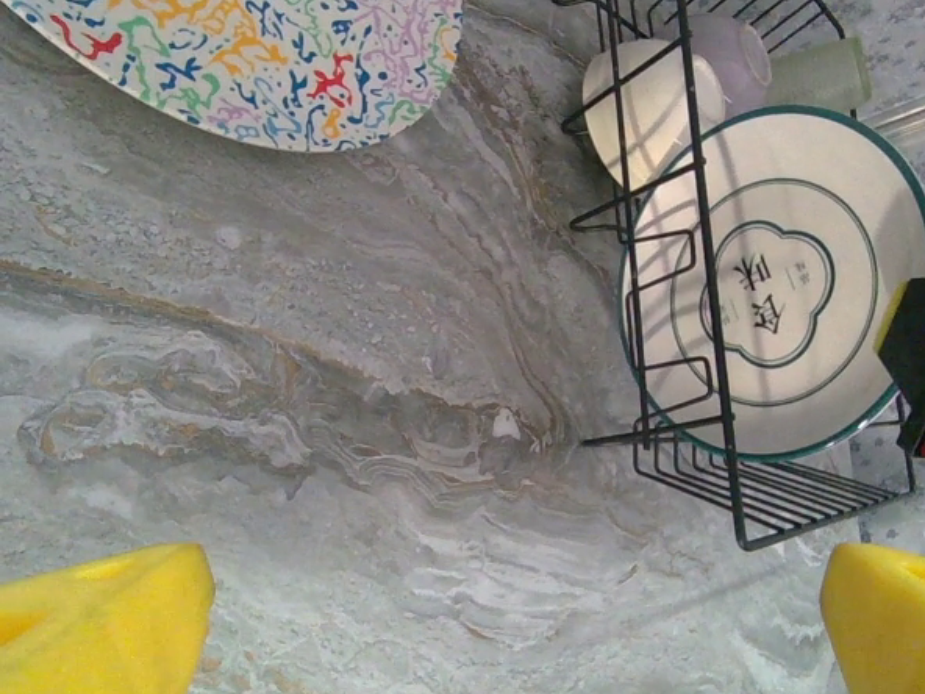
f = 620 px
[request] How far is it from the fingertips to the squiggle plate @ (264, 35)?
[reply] 27.8 cm
